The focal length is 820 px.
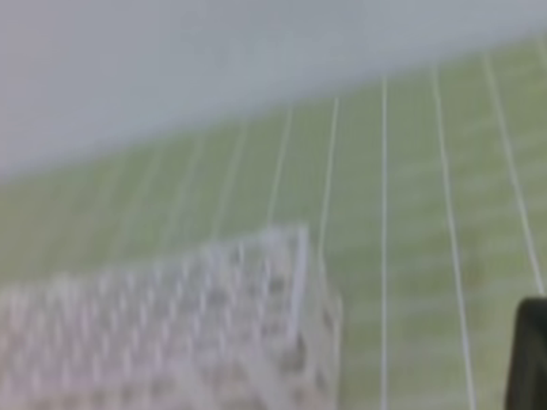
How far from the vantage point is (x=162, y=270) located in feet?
1.764

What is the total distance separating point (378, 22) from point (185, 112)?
0.714ft

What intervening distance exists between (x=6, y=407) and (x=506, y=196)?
13.83 inches

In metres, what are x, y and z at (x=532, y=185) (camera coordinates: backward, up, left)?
(-0.575, 0.014, -0.178)

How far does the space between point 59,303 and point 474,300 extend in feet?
0.866

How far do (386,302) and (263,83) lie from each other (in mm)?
352

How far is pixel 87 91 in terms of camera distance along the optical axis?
847mm

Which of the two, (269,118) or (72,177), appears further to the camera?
(72,177)

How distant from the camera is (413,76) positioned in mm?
776

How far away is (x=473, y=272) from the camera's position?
20.63 inches

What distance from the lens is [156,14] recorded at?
2.589 feet

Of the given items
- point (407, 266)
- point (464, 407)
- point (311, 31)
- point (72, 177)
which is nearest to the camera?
point (464, 407)

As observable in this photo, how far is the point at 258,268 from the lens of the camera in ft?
1.627

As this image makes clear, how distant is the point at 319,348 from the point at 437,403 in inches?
2.74

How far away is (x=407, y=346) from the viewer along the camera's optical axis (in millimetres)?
492

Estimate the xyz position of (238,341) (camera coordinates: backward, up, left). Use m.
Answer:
(-0.448, -0.074, 0.019)

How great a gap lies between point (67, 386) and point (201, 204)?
0.939 feet

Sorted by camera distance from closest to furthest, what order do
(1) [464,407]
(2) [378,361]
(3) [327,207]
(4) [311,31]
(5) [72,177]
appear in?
(1) [464,407] → (2) [378,361] → (3) [327,207] → (4) [311,31] → (5) [72,177]

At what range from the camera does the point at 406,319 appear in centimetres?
51.1

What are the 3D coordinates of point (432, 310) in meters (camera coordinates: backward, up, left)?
(-0.509, -0.064, -0.097)

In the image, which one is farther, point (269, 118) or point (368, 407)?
point (269, 118)

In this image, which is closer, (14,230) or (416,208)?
(416,208)

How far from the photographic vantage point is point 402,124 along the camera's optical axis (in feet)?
2.330
